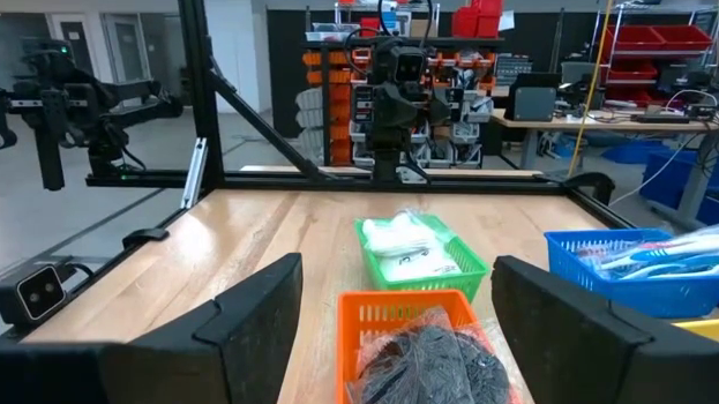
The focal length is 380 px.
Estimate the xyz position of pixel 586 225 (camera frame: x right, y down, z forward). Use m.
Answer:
(0.384, 0.040, 0.629)

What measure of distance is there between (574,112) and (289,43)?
297.2cm

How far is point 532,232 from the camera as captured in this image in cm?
59.9

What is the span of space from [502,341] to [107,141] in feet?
2.824

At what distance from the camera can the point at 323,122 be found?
2859mm

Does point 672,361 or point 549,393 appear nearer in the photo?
point 672,361

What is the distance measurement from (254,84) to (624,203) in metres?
4.001

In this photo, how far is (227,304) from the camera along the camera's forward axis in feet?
0.240

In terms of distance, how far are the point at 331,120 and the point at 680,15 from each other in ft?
13.340

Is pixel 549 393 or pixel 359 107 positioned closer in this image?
pixel 549 393

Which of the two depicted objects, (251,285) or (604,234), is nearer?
(251,285)

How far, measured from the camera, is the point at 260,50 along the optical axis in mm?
4404

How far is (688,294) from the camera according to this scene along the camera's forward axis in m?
0.376

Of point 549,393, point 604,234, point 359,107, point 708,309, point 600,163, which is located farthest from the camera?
point 600,163

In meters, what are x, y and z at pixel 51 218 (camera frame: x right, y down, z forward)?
(-2.313, 0.126, 2.774)

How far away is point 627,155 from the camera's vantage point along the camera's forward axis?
3639 mm

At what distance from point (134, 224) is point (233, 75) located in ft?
8.205

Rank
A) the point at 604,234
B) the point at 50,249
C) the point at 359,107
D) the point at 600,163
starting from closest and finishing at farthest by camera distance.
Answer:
the point at 604,234
the point at 359,107
the point at 50,249
the point at 600,163

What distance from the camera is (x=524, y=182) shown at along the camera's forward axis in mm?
804

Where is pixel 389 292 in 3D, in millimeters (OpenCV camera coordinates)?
(28, 83, 344)

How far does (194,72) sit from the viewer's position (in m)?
0.725

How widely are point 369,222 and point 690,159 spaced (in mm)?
3298

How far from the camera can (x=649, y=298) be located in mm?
375
